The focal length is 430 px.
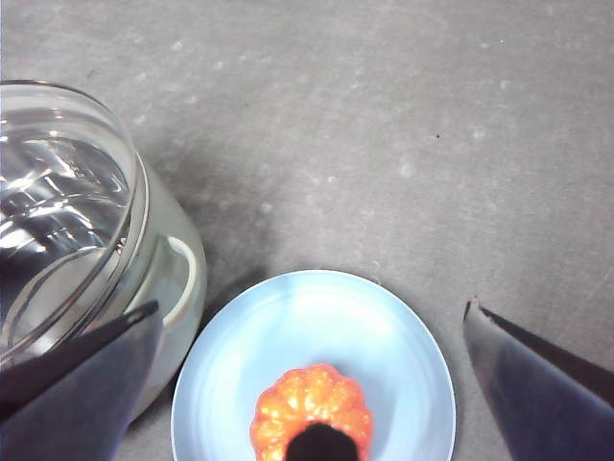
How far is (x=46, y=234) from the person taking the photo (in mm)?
384

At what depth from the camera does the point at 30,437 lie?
0.246ft

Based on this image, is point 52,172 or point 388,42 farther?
point 388,42

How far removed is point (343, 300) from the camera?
1.170ft

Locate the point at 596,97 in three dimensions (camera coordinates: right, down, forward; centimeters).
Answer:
(29.6, -13.9, 45.7)

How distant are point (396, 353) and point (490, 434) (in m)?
0.083

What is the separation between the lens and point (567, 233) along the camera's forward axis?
14.89 inches

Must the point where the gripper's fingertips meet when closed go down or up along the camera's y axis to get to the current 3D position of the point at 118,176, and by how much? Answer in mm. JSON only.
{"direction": "up", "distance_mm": 66}

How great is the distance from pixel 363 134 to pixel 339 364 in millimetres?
245

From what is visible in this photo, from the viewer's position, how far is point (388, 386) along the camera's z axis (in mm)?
326

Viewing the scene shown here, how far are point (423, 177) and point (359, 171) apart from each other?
2.51 inches

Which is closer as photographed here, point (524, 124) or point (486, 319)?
point (486, 319)

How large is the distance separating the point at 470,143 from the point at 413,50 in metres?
0.161

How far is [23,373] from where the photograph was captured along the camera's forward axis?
0.275 feet

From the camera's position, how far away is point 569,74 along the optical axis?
478 mm

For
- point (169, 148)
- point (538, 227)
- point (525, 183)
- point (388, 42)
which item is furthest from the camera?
point (388, 42)

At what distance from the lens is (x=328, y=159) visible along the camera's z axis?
452 mm

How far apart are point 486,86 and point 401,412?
0.359m

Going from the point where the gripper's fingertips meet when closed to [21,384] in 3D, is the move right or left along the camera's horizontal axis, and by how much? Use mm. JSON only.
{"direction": "left", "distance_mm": 54}

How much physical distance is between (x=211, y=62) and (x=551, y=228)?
1.438 ft

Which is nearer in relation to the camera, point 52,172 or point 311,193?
point 52,172

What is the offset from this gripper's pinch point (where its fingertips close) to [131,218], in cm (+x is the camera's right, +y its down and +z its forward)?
(-11.6, -3.3, 14.2)

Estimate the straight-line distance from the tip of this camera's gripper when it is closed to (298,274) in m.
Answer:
0.225

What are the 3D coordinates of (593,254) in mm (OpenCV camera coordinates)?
(234, 22, 366)

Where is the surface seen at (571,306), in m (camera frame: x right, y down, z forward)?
(0.204, 0.061, 0.345)

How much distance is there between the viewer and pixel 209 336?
0.343 m

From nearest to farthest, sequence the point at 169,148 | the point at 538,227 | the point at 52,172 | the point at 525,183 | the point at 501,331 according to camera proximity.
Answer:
the point at 501,331 < the point at 52,172 < the point at 538,227 < the point at 525,183 < the point at 169,148
